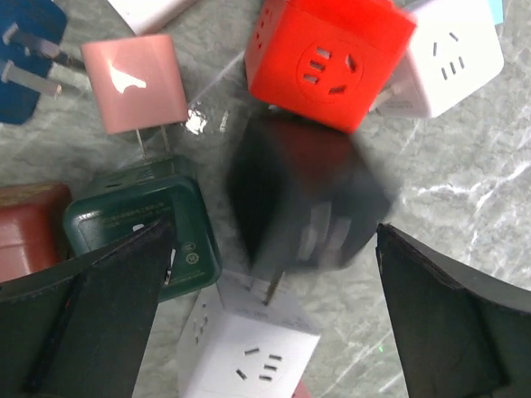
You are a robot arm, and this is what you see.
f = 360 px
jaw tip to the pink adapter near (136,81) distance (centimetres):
9
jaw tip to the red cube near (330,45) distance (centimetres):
8
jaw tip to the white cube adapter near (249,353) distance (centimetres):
8
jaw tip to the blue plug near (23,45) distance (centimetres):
13
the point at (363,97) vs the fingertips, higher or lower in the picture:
higher
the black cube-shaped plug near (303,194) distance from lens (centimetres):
14
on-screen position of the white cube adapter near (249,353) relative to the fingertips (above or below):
below
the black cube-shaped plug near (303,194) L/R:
right
